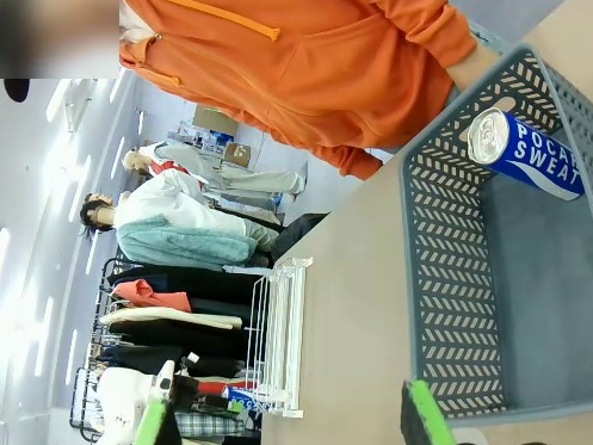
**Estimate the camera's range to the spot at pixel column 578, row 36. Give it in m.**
approximately 0.398 m

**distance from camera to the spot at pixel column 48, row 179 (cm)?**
approximately 375.5 cm

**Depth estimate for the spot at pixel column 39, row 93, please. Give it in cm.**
approximately 332.1 cm

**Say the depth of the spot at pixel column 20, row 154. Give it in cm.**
approximately 318.3 cm

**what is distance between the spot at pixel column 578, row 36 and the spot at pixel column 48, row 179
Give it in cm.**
approximately 435.1 cm

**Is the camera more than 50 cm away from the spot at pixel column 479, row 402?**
no

